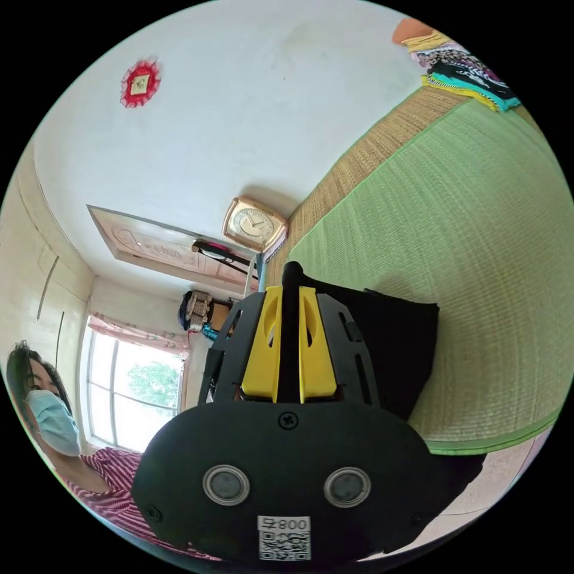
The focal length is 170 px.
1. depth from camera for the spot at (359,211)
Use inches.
19.7 in
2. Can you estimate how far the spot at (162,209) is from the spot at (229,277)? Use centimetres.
122.7 cm
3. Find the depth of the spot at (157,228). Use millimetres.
1125 mm
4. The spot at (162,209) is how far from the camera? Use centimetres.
94.3 cm
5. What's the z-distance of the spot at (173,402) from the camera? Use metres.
2.325 m
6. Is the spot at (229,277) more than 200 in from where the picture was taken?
No
